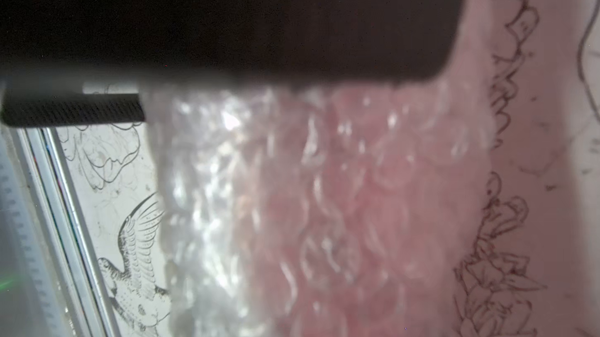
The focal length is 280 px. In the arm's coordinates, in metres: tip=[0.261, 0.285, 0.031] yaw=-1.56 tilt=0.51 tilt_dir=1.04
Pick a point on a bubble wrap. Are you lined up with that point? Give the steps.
Bubble wrap: pixel (277, 287)
Where the gripper would land: (338, 266)
Gap right in the image ~ 0.009 m (as if seen from straight overhead; perspective puts the point's pixel left of the landing spot)
Gap up in the image ~ 0.034 m (as if seen from straight overhead; perspective puts the point's pixel below the landing spot)
Image right, in the arm's axes = (cos(yaw), sin(yaw)) = (cos(-1.56), sin(-1.56)) = (0.011, -1.000)
Image up, in the arm's axes = (-sin(yaw), cos(yaw)) = (1.000, 0.011)
Move = gap right * image right + gap up * image up = 0.009 * (0.011, -1.000) + 0.034 * (1.000, 0.011) = (0.034, -0.009) m
New position = tip + move = (0.261, 0.285) + (0.034, -0.009) = (0.295, 0.276) m
Distance to move = sqrt(0.034**2 + (-0.009)**2) = 0.035 m
Lined up (within 0.02 m)? 0.035 >= 0.02, so no
